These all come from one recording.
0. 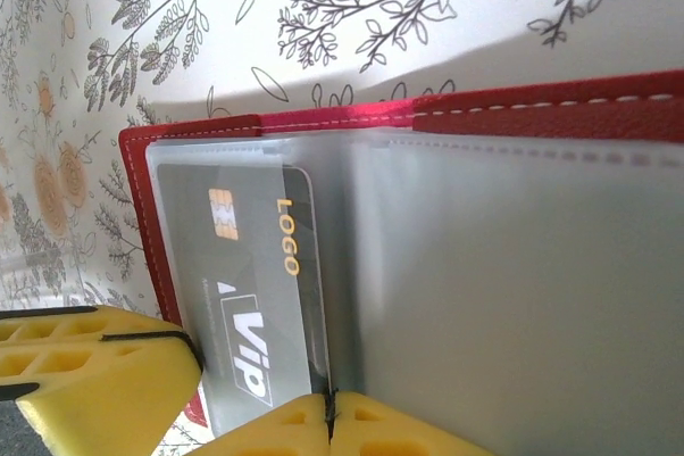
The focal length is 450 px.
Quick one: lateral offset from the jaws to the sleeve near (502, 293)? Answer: About 0.023 meters to the right.
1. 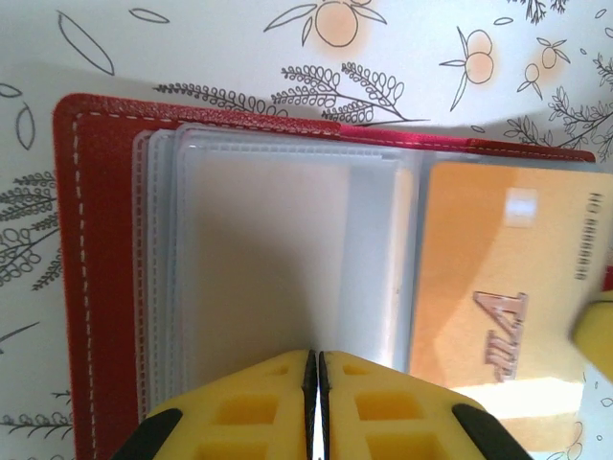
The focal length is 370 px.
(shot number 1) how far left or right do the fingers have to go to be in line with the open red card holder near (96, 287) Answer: 0.046 meters to the left, approximately.
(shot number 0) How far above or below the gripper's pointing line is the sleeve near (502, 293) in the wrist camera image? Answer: A correction of 0.041 meters up.
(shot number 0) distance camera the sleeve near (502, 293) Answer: Looks like 0.059 meters.
